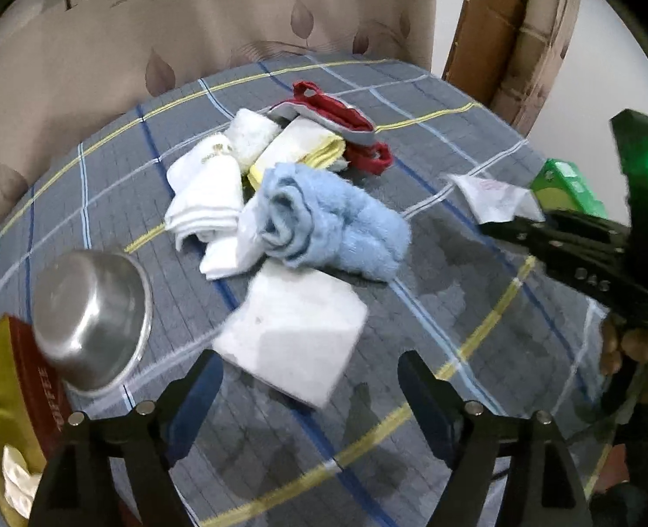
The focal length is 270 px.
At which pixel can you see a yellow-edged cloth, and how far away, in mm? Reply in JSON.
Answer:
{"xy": [301, 149], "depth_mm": 190}

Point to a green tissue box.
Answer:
(570,186)

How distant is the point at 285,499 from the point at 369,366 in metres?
0.099

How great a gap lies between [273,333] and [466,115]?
17.28 inches

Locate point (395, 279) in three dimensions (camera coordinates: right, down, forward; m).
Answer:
(0.052, 0.011, 0.189)

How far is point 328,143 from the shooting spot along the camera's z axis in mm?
173

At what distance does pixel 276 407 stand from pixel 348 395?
4.4 centimetres

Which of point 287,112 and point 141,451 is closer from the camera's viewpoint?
point 141,451

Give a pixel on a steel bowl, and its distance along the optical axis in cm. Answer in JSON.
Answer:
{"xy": [91, 317], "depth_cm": 12.0}

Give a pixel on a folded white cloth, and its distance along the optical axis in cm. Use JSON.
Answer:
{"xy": [292, 330], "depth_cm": 13.8}

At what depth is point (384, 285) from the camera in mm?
186

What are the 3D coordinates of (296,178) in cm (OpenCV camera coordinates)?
(-1.4, -4.5, 13.5)

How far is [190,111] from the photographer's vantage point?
0.286 m

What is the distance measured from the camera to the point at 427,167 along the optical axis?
0.259m

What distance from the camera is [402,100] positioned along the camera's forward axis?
342mm

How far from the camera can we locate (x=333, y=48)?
16.64 inches

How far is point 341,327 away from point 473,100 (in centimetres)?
50.7

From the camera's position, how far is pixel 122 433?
1.96 inches

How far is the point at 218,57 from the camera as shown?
1.011 ft

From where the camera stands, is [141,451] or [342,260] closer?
[141,451]

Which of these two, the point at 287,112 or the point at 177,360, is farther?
the point at 287,112

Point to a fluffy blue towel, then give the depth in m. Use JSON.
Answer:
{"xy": [336, 225], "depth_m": 0.147}
